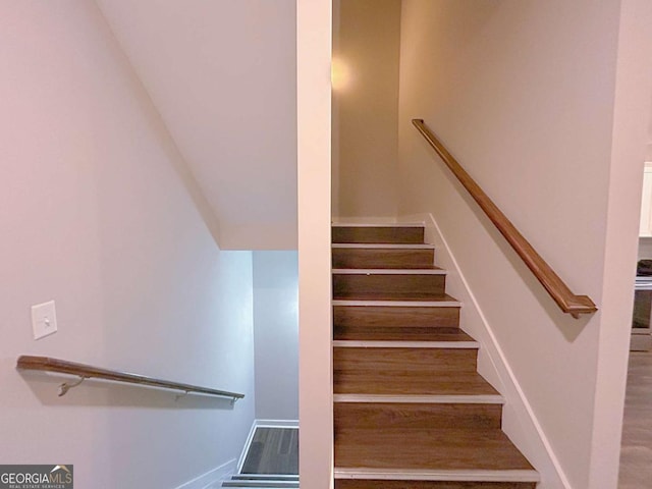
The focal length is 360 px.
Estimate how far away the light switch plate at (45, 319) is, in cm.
129.6
